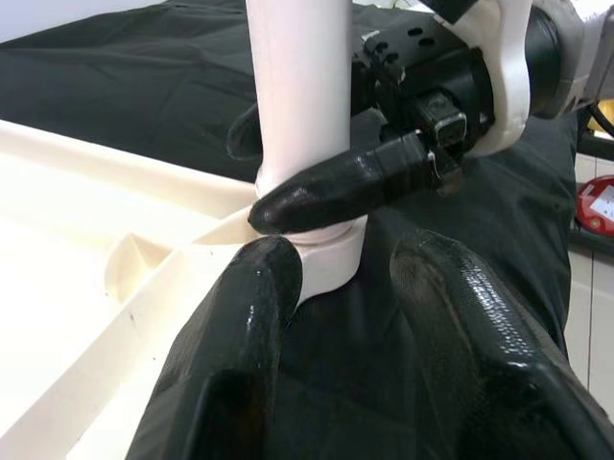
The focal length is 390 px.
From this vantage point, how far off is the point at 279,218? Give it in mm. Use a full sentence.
The point at 279,218 lies at roughly 139 millimeters from the camera.
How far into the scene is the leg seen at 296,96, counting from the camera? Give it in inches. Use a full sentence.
In camera coordinates, the leg seen at 296,96 has a depth of 5.4 inches.
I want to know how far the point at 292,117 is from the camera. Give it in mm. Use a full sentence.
The z-distance from the camera to the point at 292,117 is 141 millimeters.
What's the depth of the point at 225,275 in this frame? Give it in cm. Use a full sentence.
The point at 225,275 is at a depth of 7.6 centimeters.
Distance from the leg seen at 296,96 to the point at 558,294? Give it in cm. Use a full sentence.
The vector from the point at 558,294 to the leg seen at 296,96 has a length of 19.0 centimeters.
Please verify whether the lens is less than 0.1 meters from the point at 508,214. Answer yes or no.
no
